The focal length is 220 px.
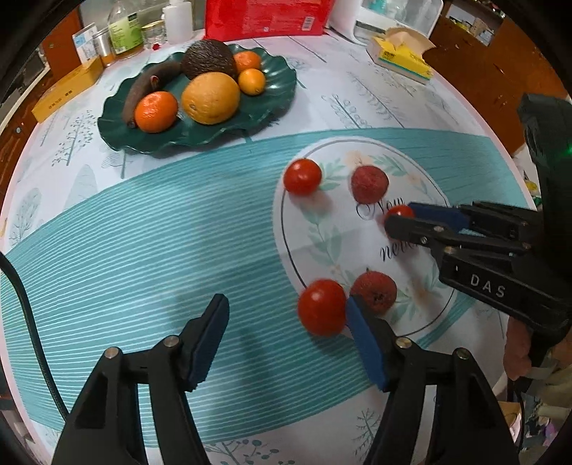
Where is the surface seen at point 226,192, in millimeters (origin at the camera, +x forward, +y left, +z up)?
(166, 45, 39)

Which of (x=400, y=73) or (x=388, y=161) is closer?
(x=388, y=161)

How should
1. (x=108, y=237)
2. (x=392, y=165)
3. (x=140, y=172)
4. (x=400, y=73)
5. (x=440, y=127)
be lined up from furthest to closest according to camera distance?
(x=400, y=73) > (x=440, y=127) > (x=392, y=165) > (x=140, y=172) > (x=108, y=237)

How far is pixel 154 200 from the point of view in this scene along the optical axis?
15.6cm

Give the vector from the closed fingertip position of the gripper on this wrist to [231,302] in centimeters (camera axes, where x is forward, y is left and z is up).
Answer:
(0.9, 3.5, -0.5)

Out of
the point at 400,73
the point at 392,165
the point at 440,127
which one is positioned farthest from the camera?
the point at 400,73

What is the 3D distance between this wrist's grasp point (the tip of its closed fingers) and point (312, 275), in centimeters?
3.2

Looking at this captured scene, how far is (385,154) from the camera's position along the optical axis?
0.679ft

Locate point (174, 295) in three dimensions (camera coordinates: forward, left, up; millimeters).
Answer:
(135, 75, -37)

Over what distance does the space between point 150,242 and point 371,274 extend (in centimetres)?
16.0

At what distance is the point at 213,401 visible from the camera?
11.4cm

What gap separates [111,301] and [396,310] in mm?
221

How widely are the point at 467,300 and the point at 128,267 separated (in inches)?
12.23

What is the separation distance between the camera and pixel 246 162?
17.8cm

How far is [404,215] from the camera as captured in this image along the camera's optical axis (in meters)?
0.15

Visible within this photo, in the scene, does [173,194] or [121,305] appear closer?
[121,305]

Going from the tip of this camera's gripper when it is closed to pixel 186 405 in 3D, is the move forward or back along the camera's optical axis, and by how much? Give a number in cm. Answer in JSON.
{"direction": "back", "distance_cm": 8.4}

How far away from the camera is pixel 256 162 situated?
0.18 m

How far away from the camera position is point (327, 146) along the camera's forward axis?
7.75 inches

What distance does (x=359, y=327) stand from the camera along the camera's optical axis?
0.305ft

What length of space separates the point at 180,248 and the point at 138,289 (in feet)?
0.15

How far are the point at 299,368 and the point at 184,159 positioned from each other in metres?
0.19

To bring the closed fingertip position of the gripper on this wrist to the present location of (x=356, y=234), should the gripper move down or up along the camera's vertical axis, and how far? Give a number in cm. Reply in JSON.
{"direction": "up", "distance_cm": 4.1}

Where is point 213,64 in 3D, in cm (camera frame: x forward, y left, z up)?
(17.0, 7.7, 19.3)

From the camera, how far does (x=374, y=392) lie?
12.7cm

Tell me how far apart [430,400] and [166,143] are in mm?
332

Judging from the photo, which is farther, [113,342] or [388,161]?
[388,161]
